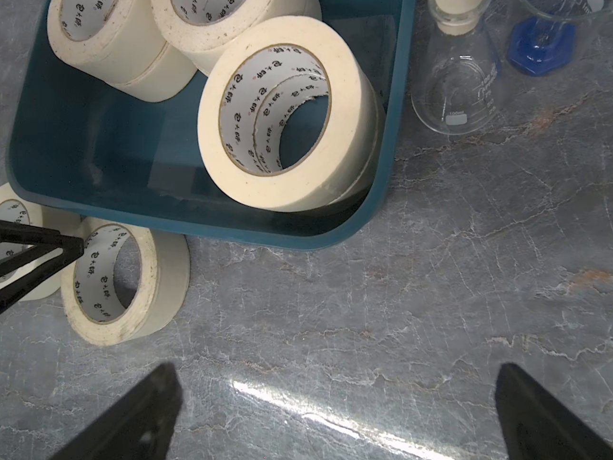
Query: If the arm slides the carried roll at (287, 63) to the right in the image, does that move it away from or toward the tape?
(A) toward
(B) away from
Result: B
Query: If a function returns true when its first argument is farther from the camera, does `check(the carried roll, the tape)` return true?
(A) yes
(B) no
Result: B
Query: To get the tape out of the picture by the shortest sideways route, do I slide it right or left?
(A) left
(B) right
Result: A
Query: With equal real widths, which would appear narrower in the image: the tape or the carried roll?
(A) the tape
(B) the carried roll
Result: A
